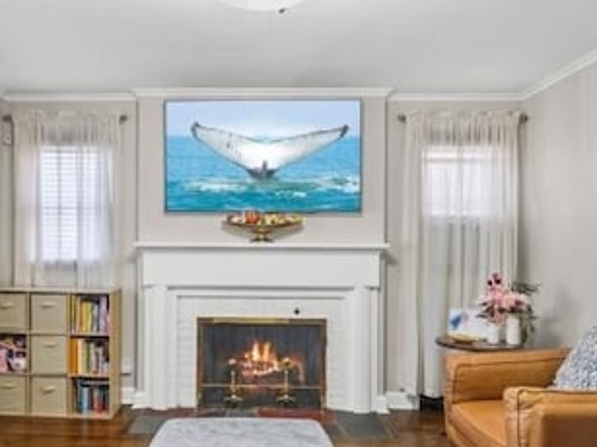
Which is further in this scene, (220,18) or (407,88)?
(407,88)

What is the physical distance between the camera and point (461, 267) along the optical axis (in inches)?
170

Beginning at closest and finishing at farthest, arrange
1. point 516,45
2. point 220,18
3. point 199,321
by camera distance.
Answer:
point 220,18, point 516,45, point 199,321

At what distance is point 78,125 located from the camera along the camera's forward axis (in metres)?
4.18

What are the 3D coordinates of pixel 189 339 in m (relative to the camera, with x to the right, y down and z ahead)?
(-0.83, 0.88, 4.06)

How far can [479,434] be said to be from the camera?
264cm

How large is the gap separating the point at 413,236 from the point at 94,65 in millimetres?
2554

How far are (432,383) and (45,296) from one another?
116 inches

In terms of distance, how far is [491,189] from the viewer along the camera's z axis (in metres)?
4.36

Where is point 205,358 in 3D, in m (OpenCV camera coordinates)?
(-0.72, 1.04, 4.11)

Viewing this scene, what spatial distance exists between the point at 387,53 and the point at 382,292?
1.73 meters

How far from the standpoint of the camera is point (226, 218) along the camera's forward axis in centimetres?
421

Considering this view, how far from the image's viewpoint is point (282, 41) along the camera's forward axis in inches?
130

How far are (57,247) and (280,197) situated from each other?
1.76 metres

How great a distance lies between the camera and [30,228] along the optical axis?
4.07 m

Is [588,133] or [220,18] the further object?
[588,133]

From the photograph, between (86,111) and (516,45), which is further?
(86,111)

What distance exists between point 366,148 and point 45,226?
8.22 ft

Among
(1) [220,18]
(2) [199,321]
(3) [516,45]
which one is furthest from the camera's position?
(2) [199,321]

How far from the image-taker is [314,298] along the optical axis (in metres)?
4.15

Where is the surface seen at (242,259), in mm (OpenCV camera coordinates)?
(-435, 278, 4098)

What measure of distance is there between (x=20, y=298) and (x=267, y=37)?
2.47 meters

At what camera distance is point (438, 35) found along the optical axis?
328 centimetres
